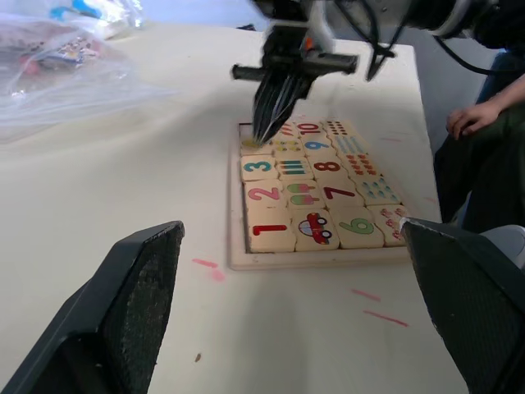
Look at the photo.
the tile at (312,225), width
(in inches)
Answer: Side to side, the width of the tile at (312,225) is about 1.0 inches.
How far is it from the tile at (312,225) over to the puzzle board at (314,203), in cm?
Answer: The real-world distance between the tile at (312,225) and the puzzle board at (314,203) is approximately 2.4 centimeters.
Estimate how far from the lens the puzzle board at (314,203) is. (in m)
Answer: From the viewpoint of this photo, the puzzle board at (314,203) is 0.227 meters away.
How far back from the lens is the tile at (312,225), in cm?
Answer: From where the picture was taken, the tile at (312,225) is about 20.7 centimeters away.
